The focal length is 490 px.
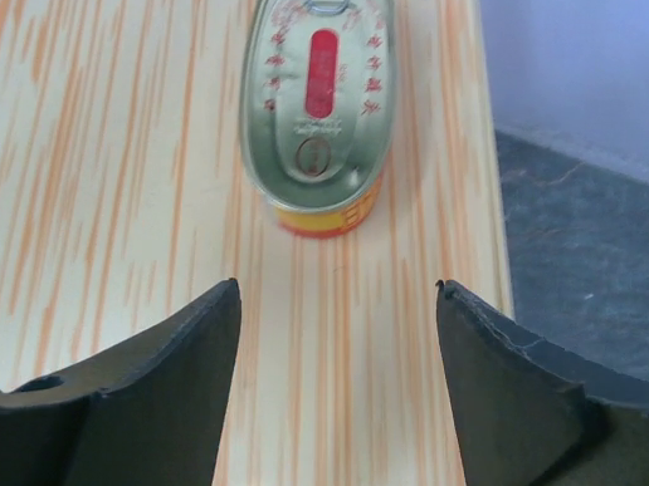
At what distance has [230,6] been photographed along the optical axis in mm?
292

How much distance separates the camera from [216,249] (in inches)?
9.74

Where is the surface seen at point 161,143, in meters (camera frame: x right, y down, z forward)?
(-0.087, -0.053, 0.267)

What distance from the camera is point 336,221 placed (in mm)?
231

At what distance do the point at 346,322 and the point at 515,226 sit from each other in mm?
388

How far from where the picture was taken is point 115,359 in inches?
3.52

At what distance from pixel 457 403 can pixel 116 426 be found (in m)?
0.076

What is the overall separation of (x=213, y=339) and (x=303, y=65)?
0.160 m

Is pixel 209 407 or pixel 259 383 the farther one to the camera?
pixel 259 383

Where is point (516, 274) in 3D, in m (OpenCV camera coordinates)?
(0.213, 0.035, 0.537)

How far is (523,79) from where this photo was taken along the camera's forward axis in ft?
1.695

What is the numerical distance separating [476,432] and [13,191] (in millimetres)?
262

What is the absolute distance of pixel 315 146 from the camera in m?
0.217

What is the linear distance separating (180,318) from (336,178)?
0.117 m

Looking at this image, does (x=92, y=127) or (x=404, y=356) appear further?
(x=92, y=127)

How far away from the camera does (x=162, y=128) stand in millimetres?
269

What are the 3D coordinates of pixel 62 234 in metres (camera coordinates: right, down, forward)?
(-0.133, -0.004, 0.253)

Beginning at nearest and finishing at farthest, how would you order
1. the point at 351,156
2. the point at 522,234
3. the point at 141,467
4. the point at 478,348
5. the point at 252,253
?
the point at 141,467 → the point at 478,348 → the point at 351,156 → the point at 252,253 → the point at 522,234

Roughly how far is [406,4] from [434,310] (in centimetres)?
18.1

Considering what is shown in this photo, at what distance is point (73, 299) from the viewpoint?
24.3 cm

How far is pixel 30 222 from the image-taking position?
256mm

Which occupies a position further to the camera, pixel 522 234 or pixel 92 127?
pixel 522 234

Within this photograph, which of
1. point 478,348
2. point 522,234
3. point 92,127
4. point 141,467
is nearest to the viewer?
point 141,467
